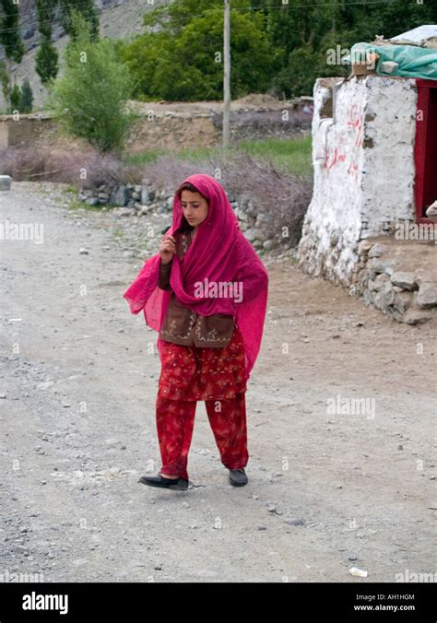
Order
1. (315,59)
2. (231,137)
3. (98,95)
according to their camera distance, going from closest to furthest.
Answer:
(98,95) < (231,137) < (315,59)

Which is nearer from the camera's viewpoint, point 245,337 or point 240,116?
point 245,337

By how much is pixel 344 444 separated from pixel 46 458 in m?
1.61

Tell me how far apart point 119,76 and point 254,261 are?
20846 millimetres

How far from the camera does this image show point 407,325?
773cm

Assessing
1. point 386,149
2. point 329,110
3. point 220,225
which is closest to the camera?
point 220,225

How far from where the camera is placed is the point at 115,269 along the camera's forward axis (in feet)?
36.9

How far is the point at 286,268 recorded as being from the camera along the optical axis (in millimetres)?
10852

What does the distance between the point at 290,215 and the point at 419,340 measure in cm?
450

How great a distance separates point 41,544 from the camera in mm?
3680

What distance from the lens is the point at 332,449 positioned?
5035 mm

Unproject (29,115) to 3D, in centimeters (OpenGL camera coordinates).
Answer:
(-633, 657, -3114)

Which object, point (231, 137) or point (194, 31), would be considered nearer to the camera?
point (231, 137)

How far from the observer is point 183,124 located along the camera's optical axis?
2883cm

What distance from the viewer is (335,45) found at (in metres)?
32.8

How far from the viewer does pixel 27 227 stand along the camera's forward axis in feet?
48.1

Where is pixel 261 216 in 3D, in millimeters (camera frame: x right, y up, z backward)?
(581, 1292, -12570)

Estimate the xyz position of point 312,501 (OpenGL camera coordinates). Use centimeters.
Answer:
(43, -86, -419)

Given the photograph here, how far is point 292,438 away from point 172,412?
4.10ft

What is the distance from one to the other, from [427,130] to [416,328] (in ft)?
6.57

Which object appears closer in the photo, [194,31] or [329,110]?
[329,110]

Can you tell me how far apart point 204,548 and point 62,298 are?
614 cm

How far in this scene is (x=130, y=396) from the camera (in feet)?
20.0
